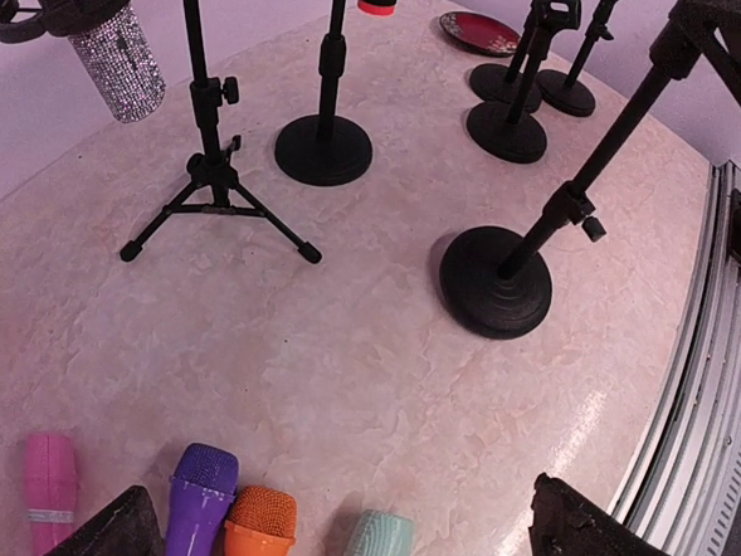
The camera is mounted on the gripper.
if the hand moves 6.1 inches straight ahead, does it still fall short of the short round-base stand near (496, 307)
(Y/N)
Y
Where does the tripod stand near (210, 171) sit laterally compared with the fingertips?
Left: 4.4 inches
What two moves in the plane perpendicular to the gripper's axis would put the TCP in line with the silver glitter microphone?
Left: 4.7 inches; up: 5.2 inches
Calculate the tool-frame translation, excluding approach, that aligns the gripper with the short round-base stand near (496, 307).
Right: 5.6 inches; down: 3.7 inches
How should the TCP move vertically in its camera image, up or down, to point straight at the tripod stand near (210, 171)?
Up
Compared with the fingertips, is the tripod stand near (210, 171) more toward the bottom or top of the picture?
Top
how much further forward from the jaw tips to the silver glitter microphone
5.8 inches
